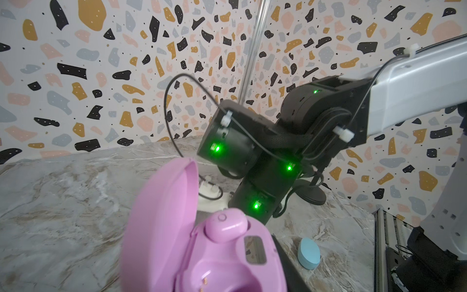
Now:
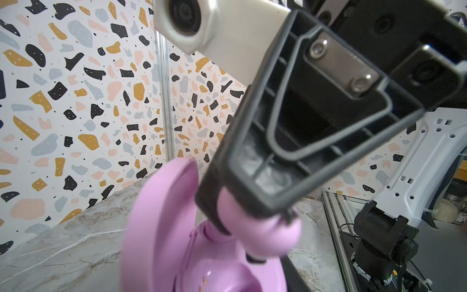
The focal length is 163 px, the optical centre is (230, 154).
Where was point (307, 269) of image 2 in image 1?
[340, 254]
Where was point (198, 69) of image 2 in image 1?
[287, 50]
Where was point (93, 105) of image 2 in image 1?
[198, 62]
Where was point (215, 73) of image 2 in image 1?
[303, 57]
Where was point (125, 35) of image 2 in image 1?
[236, 7]
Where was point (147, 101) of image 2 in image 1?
[233, 70]
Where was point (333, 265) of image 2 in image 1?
[369, 265]
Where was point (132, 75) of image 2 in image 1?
[230, 44]
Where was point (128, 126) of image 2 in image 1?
[214, 87]
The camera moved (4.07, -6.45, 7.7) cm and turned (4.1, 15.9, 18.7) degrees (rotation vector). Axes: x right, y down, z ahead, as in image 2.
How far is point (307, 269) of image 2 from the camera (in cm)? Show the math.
Same point in image 1: (340, 254)
Lens distortion: small, but non-square pixels can throw off triangulation
Depth ≈ 36.6 cm
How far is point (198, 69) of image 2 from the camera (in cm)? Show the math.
Same point in image 1: (287, 50)
Lens distortion: small, but non-square pixels can throw off triangulation
Depth ≈ 70.1 cm
